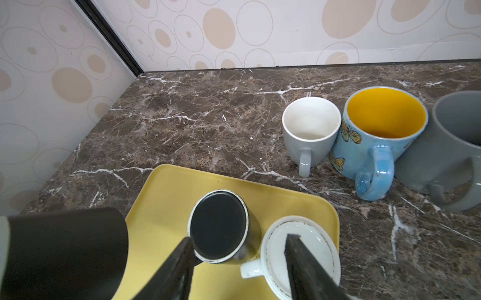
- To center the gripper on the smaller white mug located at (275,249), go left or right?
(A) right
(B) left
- A
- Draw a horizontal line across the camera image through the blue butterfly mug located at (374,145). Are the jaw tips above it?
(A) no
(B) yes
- A
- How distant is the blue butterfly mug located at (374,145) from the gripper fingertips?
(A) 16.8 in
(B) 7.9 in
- B
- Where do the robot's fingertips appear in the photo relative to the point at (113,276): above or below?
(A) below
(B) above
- B
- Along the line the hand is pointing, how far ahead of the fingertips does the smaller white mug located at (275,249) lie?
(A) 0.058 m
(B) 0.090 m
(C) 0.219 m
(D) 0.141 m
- A
